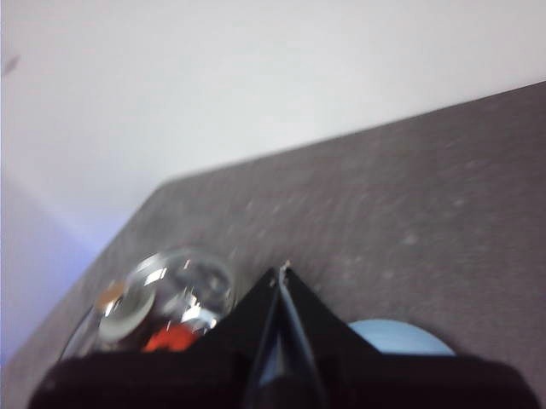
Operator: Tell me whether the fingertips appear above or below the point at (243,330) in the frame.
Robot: above
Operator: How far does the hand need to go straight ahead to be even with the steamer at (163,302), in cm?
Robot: 32.2 cm
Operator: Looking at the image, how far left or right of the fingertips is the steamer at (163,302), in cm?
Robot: left 15.6 cm
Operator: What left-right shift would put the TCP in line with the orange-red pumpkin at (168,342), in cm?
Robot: left 12.6 cm
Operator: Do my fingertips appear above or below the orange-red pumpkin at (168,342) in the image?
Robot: above
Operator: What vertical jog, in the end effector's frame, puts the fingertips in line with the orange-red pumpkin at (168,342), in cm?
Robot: down 23.3 cm
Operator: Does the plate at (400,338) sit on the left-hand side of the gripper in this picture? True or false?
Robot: false
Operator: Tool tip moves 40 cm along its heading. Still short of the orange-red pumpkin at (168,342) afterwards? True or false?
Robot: false
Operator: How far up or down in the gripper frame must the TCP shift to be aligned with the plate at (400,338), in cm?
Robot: down 21.1 cm
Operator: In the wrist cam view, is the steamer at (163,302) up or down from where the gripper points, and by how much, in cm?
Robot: down 24.1 cm
